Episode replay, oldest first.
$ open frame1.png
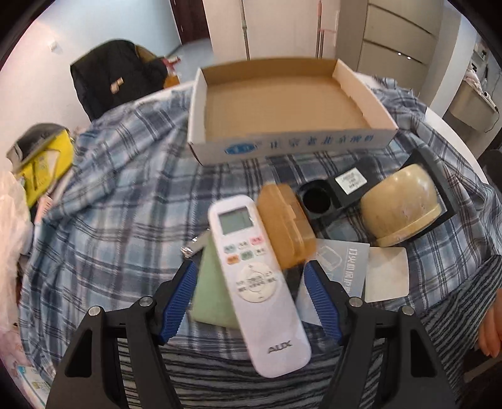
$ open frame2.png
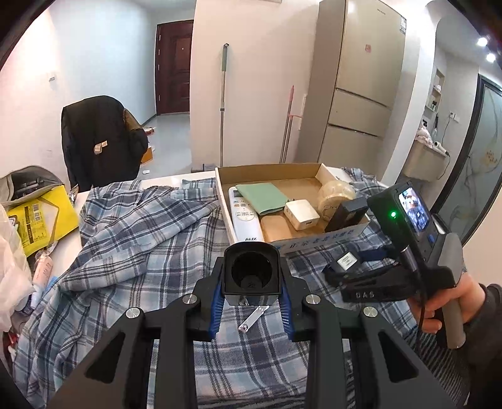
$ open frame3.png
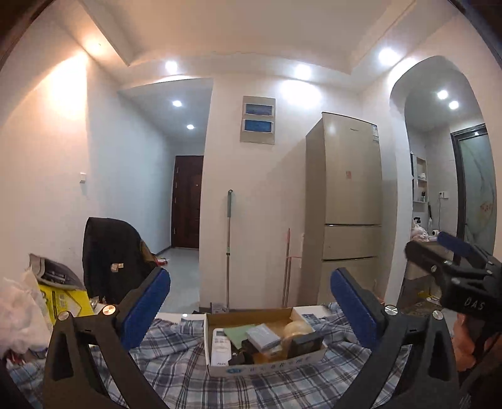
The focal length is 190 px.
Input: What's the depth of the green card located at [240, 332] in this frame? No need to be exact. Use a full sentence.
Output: The distance between the camera and the green card located at [240, 332] comes out to 39cm.
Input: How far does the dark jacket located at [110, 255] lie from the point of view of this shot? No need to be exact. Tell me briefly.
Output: The depth of the dark jacket located at [110, 255] is 111cm.
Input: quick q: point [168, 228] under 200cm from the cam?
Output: No
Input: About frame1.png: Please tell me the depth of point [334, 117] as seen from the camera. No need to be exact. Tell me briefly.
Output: From the lens, point [334, 117] is about 22cm away.
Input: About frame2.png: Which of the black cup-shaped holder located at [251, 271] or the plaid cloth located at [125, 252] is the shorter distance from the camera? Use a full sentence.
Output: Between the black cup-shaped holder located at [251, 271] and the plaid cloth located at [125, 252], the lens is nearest to the black cup-shaped holder.
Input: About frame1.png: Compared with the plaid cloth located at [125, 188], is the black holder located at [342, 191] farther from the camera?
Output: No
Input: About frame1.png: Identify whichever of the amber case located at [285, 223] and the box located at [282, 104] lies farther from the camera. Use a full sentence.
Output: Between the box located at [282, 104] and the amber case located at [285, 223], the one that lies farther from the camera is the box.
